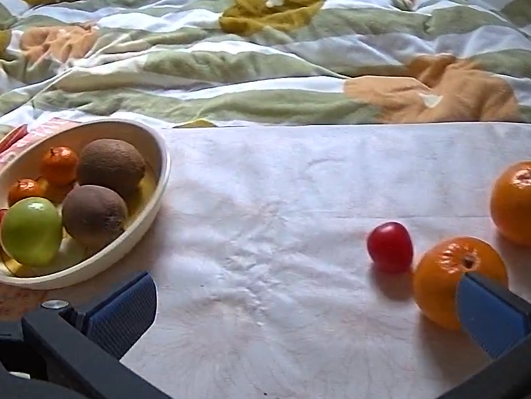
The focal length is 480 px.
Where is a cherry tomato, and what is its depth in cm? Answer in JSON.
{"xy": [390, 247], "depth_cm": 30.8}
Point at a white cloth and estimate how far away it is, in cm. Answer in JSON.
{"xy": [275, 311], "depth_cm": 30.5}
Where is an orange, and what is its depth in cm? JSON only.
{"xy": [440, 270], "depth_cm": 26.4}
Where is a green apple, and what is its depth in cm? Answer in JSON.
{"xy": [32, 226], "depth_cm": 32.3}
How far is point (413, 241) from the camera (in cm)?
33.3
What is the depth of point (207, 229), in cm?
36.9
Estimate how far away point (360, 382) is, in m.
0.259
